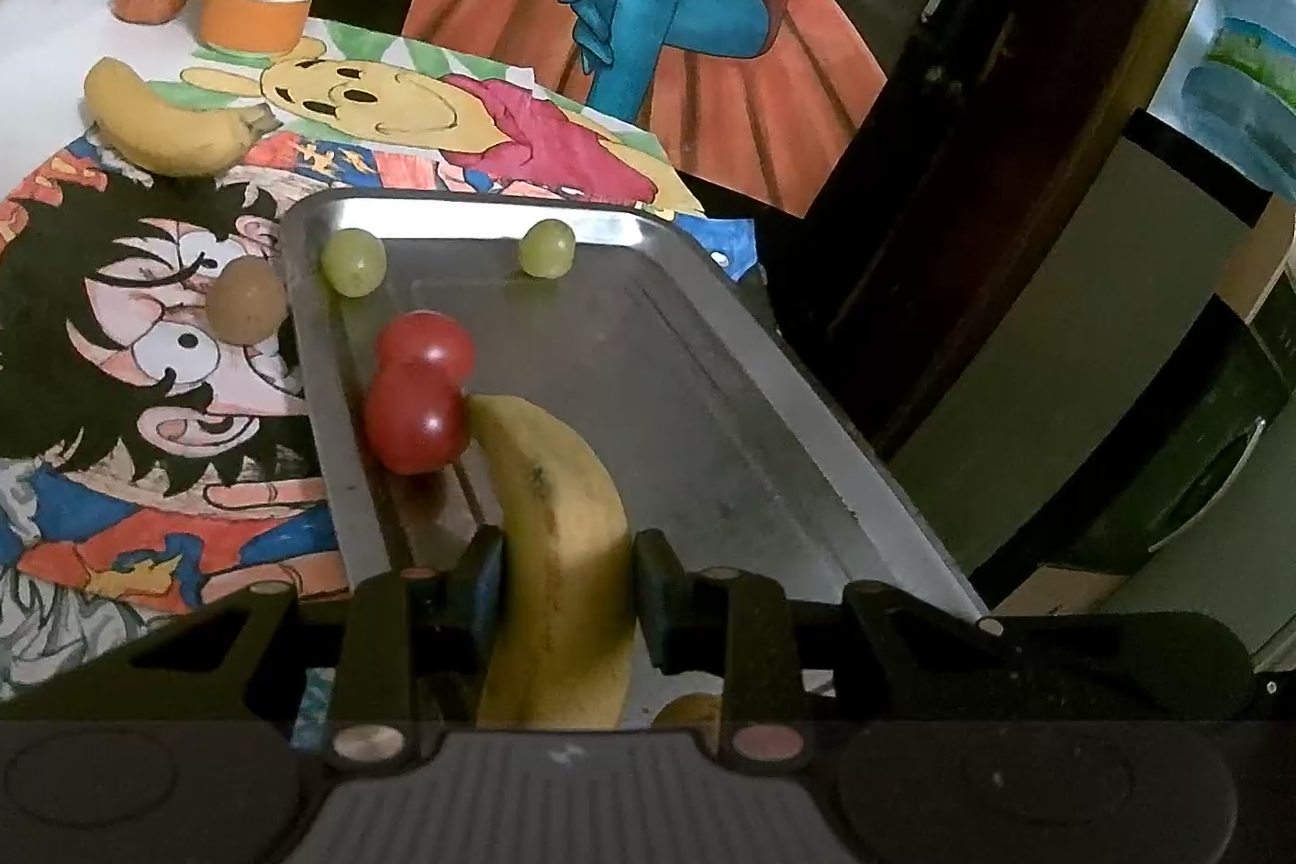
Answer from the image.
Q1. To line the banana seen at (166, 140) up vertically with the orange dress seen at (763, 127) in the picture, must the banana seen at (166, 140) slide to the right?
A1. yes

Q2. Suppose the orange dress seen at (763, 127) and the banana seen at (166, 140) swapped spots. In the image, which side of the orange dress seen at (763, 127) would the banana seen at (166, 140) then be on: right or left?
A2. right

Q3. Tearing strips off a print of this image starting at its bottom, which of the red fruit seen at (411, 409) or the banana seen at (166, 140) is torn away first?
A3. the red fruit

